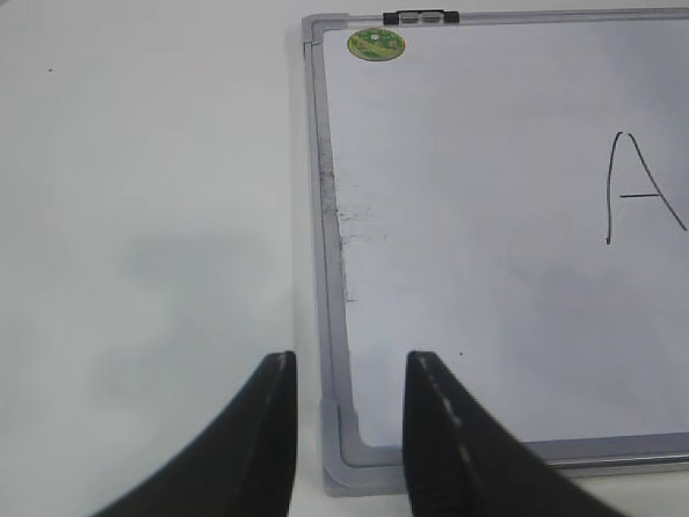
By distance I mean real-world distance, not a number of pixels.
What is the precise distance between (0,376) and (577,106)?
468 millimetres

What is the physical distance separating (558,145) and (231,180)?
0.259m

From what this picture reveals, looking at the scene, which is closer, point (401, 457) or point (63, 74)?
point (401, 457)

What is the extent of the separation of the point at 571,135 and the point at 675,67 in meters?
0.148

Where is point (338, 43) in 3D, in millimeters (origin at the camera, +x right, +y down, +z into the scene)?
(-6, -204, 536)

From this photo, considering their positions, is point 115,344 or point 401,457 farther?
point 115,344

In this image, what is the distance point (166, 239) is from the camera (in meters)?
0.397

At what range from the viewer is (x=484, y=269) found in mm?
382

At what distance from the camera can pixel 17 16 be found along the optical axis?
0.563 metres

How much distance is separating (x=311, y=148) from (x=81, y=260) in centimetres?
18.7

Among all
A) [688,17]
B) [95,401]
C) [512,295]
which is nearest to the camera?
[95,401]

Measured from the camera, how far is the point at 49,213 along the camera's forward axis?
40.9 cm

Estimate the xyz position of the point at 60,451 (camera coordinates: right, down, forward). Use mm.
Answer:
(-151, 103, 309)

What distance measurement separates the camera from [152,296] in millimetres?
369

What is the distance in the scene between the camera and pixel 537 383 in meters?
0.334

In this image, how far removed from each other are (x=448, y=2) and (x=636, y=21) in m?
0.184

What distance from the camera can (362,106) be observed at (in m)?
0.483

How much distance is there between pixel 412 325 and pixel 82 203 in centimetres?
25.4

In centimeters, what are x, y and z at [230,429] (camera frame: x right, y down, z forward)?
(-1.7, 2.6, 8.7)

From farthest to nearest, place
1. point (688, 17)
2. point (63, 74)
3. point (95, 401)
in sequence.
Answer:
1. point (688, 17)
2. point (63, 74)
3. point (95, 401)

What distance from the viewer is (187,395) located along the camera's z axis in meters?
0.329

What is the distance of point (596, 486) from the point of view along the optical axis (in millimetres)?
304
